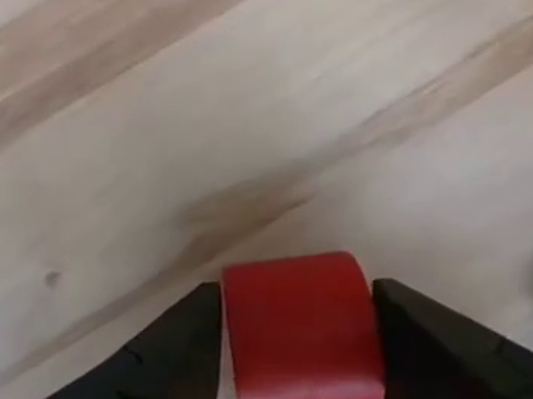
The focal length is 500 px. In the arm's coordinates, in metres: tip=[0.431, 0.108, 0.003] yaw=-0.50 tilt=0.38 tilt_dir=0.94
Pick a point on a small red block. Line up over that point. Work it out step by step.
Small red block: at (302, 340)
Spot straight below the gripper: (291, 301)
Offset right in the picture ≈ -0.001 m
Offset up in the picture ≈ -0.004 m
Picture right, in the arm's axes = (cos(yaw), sin(yaw)) = (cos(-0.50), sin(-0.50)) = (0.878, -0.479)
Picture up, in the arm's axes = (-sin(yaw), cos(yaw)) = (0.479, 0.878)
Move = offset right × picture right + offset up × picture up = -0.001 × (0.878, -0.479) + (-0.004) × (0.479, 0.878) = (-0.003, -0.003) m
Goal = tip + move = (0.431, 0.108) + (-0.003, -0.003) = (0.428, 0.105) m
Length of the move = √((-0.003)² + (-0.003)²) = 0.004 m
Lined up before moving (within 0.02 m)? 0.004 < 0.02, so yes
